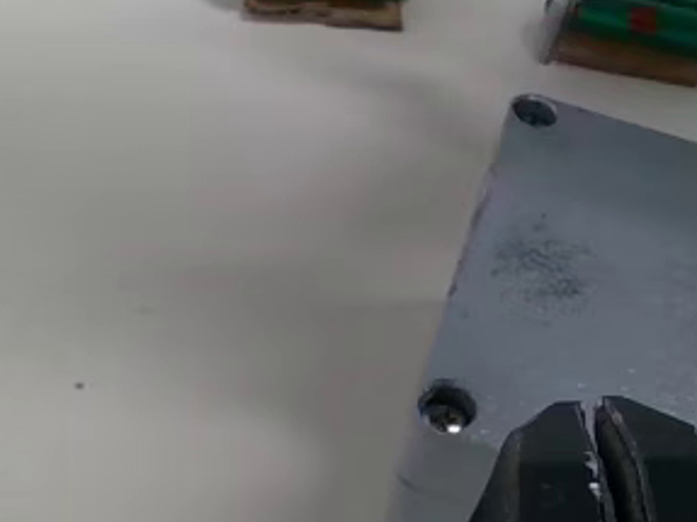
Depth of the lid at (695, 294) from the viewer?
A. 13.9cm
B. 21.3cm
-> A. 13.9cm
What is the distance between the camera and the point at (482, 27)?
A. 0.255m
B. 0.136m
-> A. 0.255m
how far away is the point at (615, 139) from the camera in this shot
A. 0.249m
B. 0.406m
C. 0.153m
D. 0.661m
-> C. 0.153m
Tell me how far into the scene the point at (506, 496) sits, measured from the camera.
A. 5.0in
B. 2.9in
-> B. 2.9in
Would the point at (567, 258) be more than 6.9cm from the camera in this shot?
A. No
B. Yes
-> B. Yes
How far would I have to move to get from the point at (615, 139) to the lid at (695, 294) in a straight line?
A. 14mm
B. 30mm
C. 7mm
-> B. 30mm
